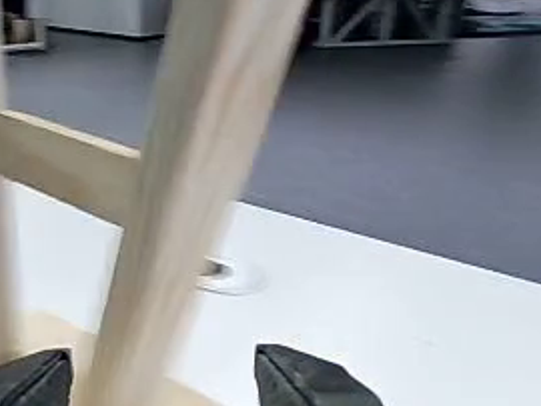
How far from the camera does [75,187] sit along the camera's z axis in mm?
195

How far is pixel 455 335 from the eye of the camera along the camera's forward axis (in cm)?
39.2

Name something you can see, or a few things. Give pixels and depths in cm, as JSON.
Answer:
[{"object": "upright legs", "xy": [227, 105], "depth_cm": 16.2}]

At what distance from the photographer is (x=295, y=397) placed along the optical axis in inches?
3.06

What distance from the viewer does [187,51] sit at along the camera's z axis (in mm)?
153

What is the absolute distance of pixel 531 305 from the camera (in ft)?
1.433

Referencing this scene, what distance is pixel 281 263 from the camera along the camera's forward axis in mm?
463

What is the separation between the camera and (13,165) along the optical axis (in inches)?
8.43
